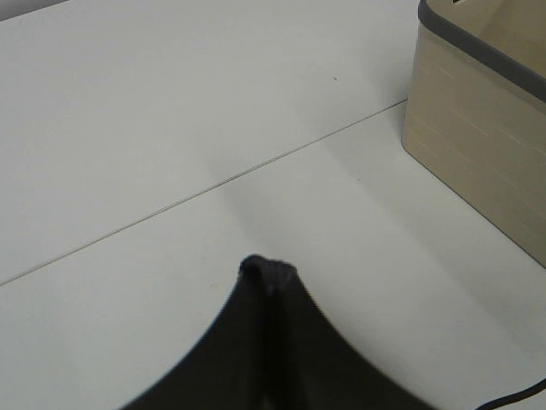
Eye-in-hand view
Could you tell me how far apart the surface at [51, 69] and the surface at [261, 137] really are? approximately 40.9 cm
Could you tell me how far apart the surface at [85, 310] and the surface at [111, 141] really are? approximately 26.0 cm
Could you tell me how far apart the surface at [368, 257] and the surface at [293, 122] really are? approximately 23.8 cm
